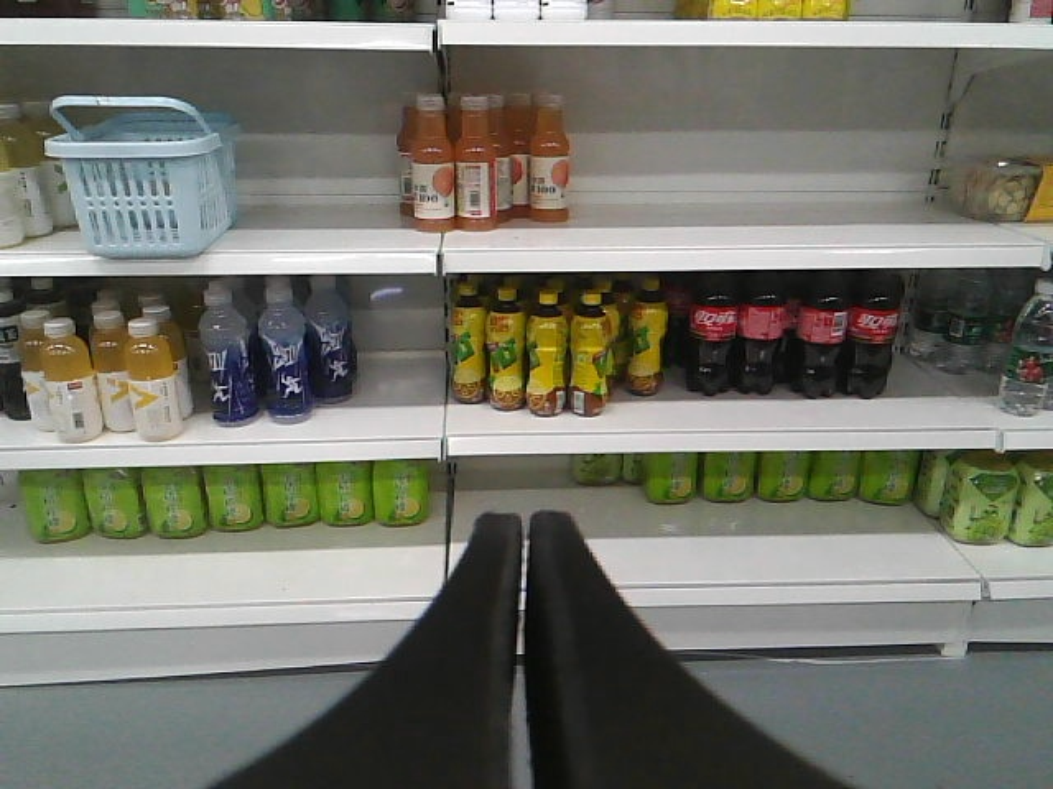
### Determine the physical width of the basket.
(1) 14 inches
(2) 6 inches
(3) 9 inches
3

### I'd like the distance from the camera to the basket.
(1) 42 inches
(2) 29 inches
1

